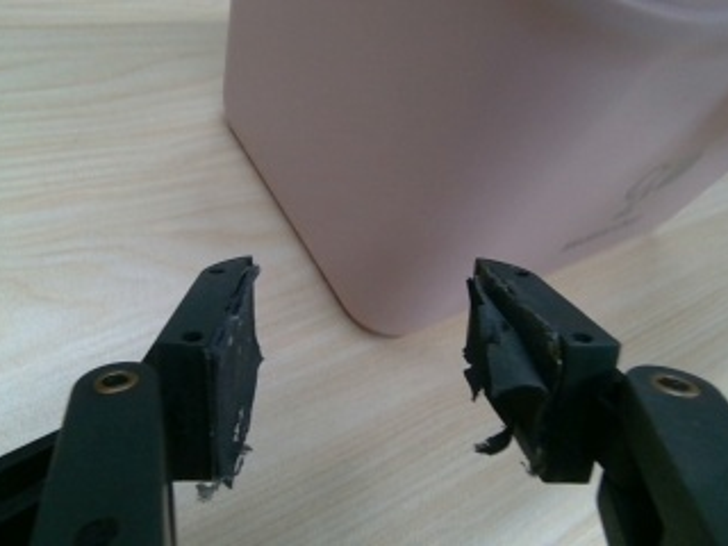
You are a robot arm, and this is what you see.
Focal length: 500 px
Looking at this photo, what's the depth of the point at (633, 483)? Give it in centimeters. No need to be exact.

7 centimeters.

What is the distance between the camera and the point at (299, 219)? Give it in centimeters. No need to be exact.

19 centimeters.

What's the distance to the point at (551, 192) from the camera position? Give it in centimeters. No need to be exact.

14 centimeters.

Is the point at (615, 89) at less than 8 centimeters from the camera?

No.

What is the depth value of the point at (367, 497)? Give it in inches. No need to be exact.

6 inches.

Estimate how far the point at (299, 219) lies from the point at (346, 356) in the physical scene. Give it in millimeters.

57 millimeters.

